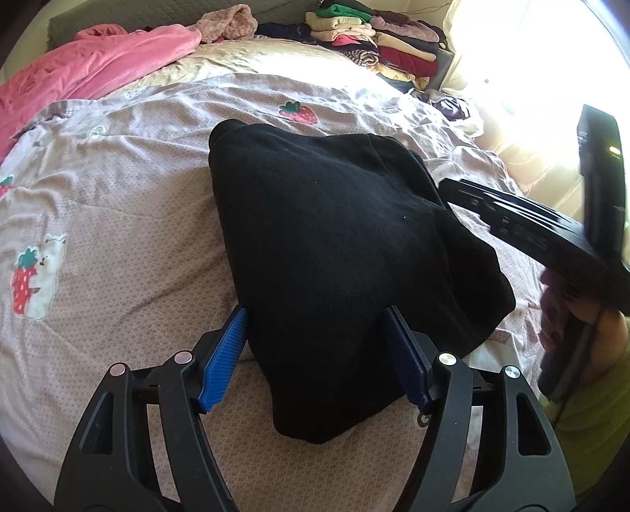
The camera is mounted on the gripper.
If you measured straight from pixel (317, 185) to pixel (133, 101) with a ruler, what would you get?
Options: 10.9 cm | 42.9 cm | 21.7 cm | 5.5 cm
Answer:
42.9 cm
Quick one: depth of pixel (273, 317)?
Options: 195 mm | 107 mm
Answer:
107 mm
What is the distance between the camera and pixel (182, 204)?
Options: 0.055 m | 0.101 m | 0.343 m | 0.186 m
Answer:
0.186 m
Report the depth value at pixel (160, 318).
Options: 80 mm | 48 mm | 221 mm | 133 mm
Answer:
133 mm
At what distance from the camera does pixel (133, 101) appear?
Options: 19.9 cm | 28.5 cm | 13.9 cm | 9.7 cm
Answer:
28.5 cm
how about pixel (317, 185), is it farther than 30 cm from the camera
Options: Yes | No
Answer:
No
